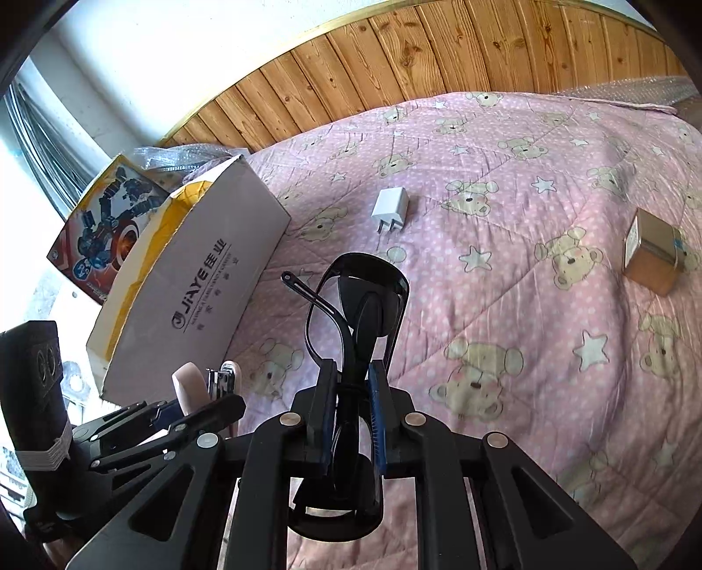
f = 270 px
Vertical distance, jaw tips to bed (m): 0.071
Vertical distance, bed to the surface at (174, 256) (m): 0.111
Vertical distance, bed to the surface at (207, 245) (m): 0.086
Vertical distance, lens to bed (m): 0.188
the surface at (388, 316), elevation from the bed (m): 0.069
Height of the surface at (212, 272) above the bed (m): 0.064
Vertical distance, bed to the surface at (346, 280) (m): 0.085
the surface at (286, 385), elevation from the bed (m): 0.000
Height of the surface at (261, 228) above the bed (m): 0.035
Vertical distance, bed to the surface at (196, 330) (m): 0.050
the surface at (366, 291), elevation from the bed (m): 0.079
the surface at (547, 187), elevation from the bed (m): 0.000
